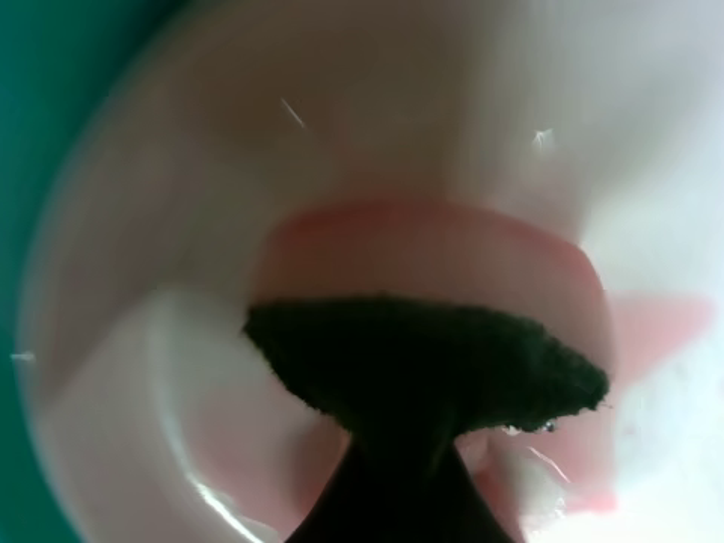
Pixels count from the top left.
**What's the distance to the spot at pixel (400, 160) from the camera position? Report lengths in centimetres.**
I'd say 7.9 centimetres.

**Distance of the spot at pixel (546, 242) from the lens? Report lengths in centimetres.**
The depth is 8.2 centimetres.

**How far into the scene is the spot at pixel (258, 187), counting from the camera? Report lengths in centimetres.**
Close to 8.4 centimetres.

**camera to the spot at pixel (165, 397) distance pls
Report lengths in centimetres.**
The spot at pixel (165, 397) sits about 10.3 centimetres away.

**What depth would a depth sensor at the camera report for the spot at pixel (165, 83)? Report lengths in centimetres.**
Its depth is about 7.8 centimetres.

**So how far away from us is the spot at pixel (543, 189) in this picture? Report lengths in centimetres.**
7.9 centimetres.

